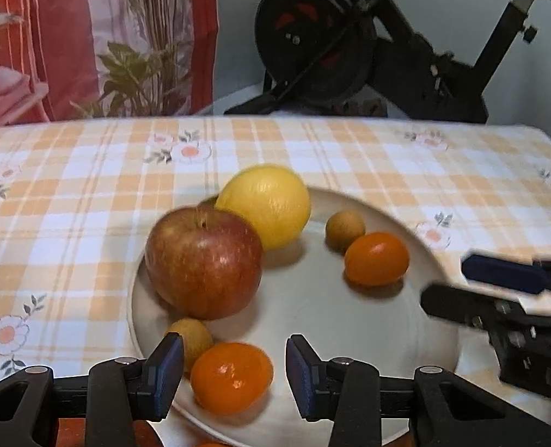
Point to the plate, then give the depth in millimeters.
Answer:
(415, 341), 232 millimeters

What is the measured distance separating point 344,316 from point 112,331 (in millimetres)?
142

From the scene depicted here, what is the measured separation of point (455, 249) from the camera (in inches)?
12.12

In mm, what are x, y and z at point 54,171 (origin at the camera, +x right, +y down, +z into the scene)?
(-202, -51, 335)

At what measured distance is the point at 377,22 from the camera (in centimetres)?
118.0

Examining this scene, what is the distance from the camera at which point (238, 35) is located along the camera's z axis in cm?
143.3

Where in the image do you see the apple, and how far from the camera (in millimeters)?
(206, 262), 198 millimeters

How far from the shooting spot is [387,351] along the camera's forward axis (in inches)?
9.02

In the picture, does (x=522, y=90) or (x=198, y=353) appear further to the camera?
(x=522, y=90)

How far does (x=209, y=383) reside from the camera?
174 mm

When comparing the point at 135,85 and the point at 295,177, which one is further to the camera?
the point at 135,85

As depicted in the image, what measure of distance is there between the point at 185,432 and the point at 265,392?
4.6cm

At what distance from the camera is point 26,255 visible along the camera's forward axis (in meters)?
0.258

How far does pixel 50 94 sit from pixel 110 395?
0.677 meters

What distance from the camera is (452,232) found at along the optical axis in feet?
1.060

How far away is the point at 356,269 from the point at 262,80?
151.1cm

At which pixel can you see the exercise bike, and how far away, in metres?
[377,42], 1.179 metres

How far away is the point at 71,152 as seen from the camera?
1.185 ft

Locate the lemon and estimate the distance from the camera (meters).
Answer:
[265,205], 0.246 meters

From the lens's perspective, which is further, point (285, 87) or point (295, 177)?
point (285, 87)

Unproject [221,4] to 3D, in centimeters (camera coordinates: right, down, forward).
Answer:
(-17.5, -79.5, 131.4)
